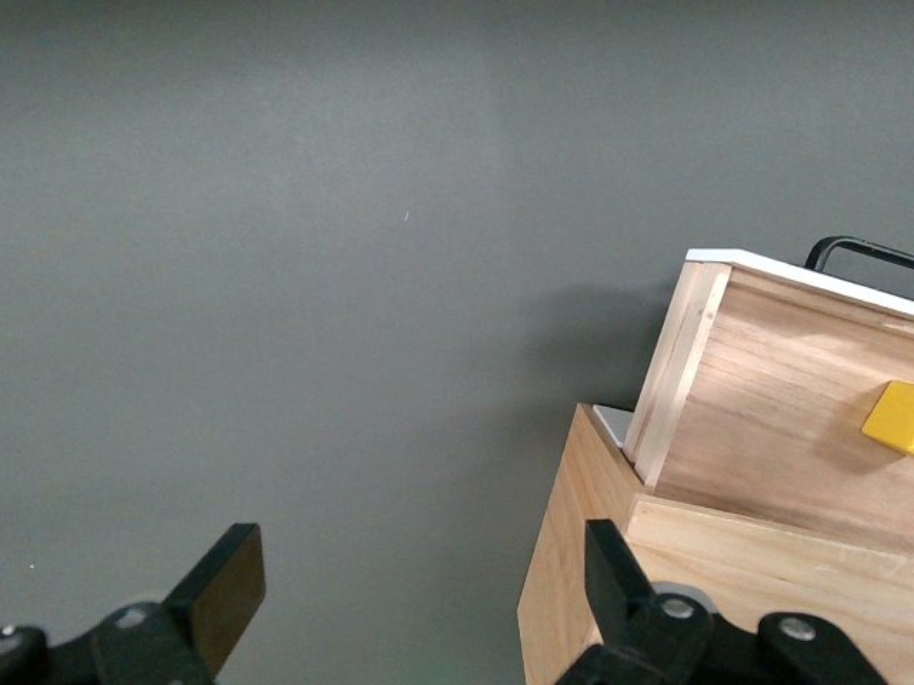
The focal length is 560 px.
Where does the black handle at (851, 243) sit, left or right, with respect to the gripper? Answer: right
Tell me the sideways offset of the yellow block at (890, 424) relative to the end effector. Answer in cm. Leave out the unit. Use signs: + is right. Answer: +34.6
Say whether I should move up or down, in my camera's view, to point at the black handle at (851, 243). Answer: up
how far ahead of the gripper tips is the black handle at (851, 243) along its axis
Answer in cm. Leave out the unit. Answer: 24.2
